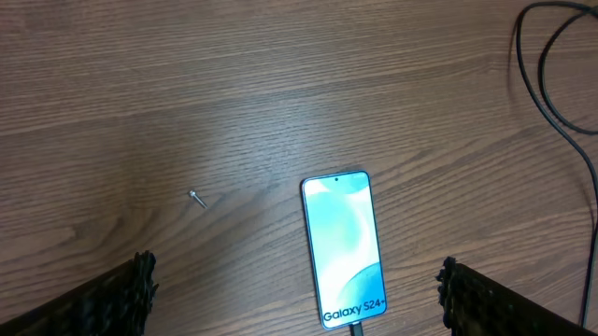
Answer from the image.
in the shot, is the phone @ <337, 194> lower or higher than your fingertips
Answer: higher
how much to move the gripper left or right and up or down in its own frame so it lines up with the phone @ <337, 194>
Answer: right 40 millimetres; down 91 millimetres
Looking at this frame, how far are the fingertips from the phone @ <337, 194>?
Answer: 224 millimetres
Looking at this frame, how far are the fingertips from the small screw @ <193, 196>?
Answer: 219 millimetres
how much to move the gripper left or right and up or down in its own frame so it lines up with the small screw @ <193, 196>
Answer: left 101 millimetres; down 79 millimetres
